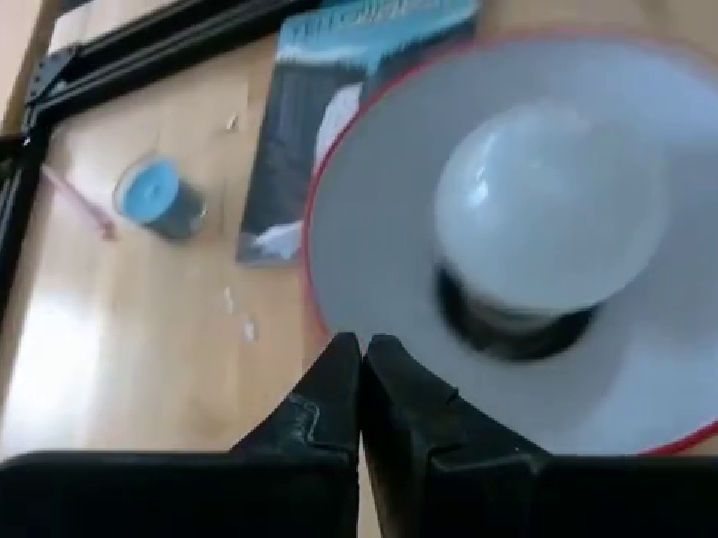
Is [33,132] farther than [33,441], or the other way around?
[33,132]

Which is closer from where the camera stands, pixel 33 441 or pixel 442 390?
pixel 442 390

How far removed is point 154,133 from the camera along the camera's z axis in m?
0.403

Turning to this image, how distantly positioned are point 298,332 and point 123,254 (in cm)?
17.1

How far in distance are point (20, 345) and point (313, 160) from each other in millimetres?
275

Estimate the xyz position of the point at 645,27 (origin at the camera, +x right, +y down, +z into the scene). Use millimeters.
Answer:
(162, -137, 289)

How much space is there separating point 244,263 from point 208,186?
8.0cm

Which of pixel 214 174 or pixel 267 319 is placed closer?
pixel 267 319

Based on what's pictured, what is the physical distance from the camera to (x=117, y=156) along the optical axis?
409 mm

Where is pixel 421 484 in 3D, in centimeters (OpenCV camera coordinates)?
(0.8, 2.8, 6.2)

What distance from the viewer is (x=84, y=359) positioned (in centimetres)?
33.1

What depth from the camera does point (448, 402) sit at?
0.238 ft

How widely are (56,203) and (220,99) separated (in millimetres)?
180

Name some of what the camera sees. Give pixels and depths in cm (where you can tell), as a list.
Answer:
- red lamp shade (376, 195)
- lightbulb (551, 205): 9.3 cm

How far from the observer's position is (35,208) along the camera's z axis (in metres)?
0.423

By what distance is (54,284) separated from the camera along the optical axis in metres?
0.374

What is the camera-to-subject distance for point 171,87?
16.53 inches

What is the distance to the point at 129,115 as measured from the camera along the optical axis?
1.394ft
